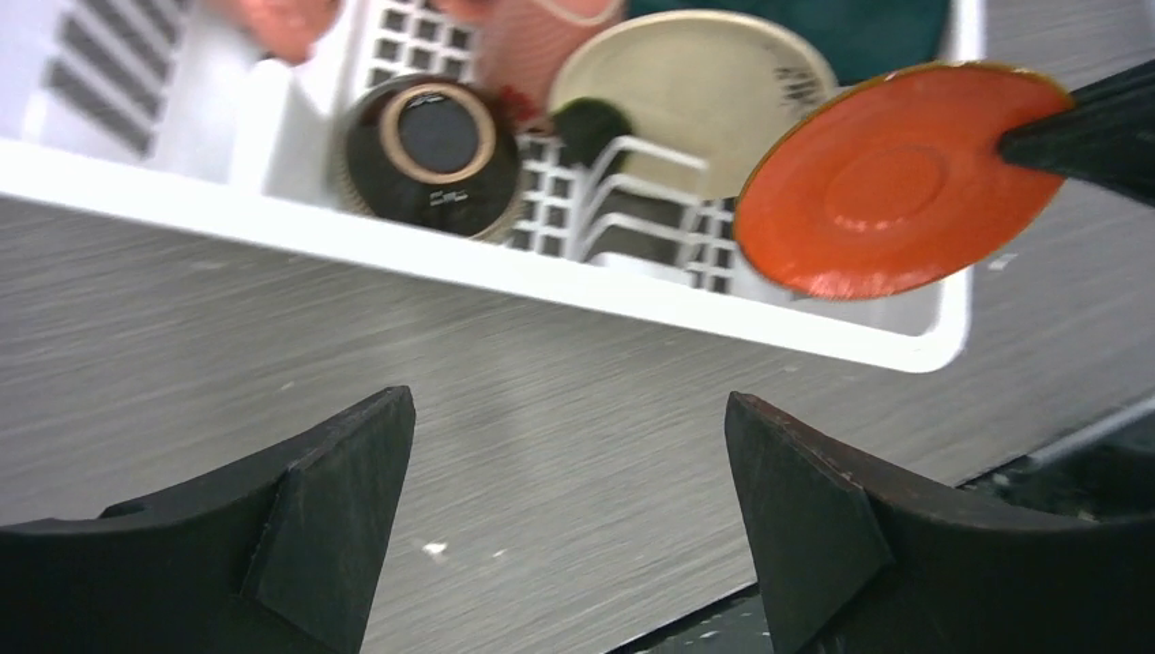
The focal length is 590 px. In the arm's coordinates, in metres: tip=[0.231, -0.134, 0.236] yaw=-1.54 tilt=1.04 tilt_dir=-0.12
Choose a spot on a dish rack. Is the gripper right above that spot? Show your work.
Dish rack: at (181, 128)
Where the gripper would land: (480, 412)
Error right in the picture ≈ -0.165 m
Error up in the picture ≈ 0.149 m
Picture right, in the arm's axes = (cos(yaw), sin(yaw)) = (cos(-1.54), sin(-1.54)) = (0.031, -1.000)
Picture up, in the arm's axes = (-sin(yaw), cos(yaw)) = (1.000, 0.031)
Move = error right * picture right + error up * picture up = -0.165 * (0.031, -1.000) + 0.149 * (1.000, 0.031) = (0.144, 0.170) m
New position = tip + move = (0.231, -0.134) + (0.144, 0.170) = (0.375, 0.036) m
Length of the move = sqrt(0.144^2 + 0.170^2) = 0.223 m
Lined up (within 0.02 m)? 0.223 >= 0.02, so no
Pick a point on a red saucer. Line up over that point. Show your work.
Red saucer: at (884, 198)
Where the gripper would land: (480, 412)
Error right in the picture ≈ 0.148 m
Error up in the picture ≈ 0.085 m
Picture right, in the arm's axes = (cos(yaw), sin(yaw)) = (cos(-1.54), sin(-1.54)) = (0.031, -1.000)
Picture up, in the arm's axes = (-sin(yaw), cos(yaw)) = (1.000, 0.031)
Move = error right * picture right + error up * picture up = 0.148 * (0.031, -1.000) + 0.085 * (1.000, 0.031) = (0.090, -0.145) m
New position = tip + move = (0.231, -0.134) + (0.090, -0.145) = (0.321, -0.279) m
Length of the move = sqrt(0.090^2 + (-0.145)^2) = 0.171 m
Lined up before the move (within 0.02 m)? 0.171 >= 0.02, so no
